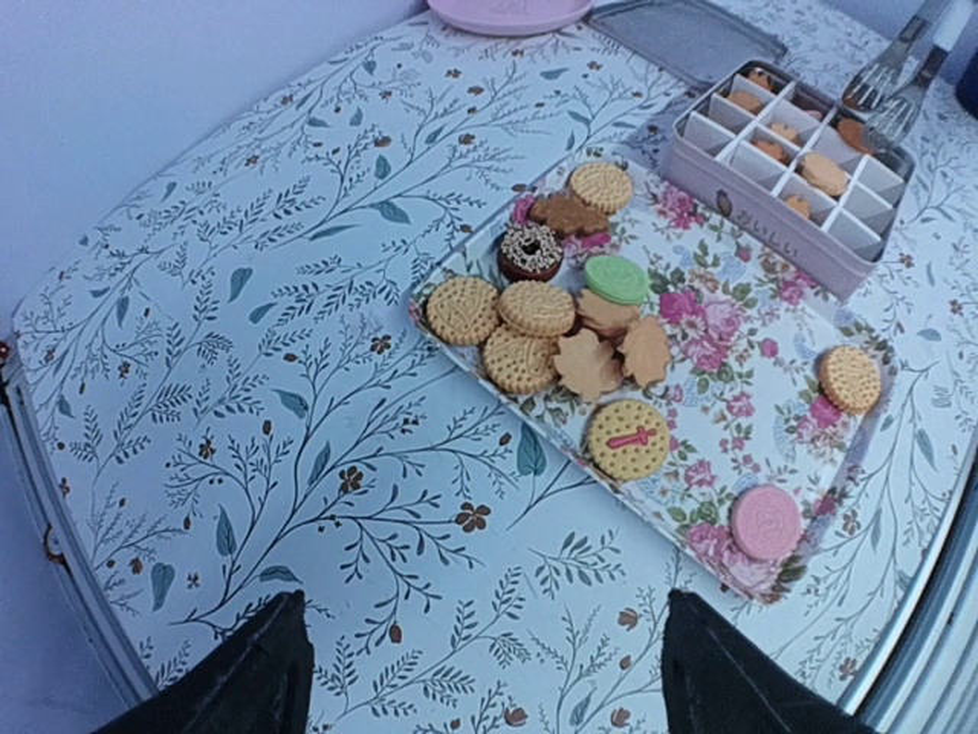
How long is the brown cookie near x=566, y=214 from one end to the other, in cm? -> Lengthwise, the brown cookie near x=566, y=214 comes in at around 4.9 centimeters.
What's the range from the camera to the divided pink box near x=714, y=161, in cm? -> The divided pink box near x=714, y=161 sits 31.8 centimeters from the camera.
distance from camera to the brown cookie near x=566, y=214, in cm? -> The brown cookie near x=566, y=214 lies at roughly 35.4 centimeters from the camera.
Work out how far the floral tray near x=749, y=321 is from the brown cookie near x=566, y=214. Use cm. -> The estimated distance from the brown cookie near x=566, y=214 to the floral tray near x=749, y=321 is 14.7 centimeters.
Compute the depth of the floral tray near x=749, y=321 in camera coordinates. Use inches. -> The floral tray near x=749, y=321 sits 12.7 inches from the camera.
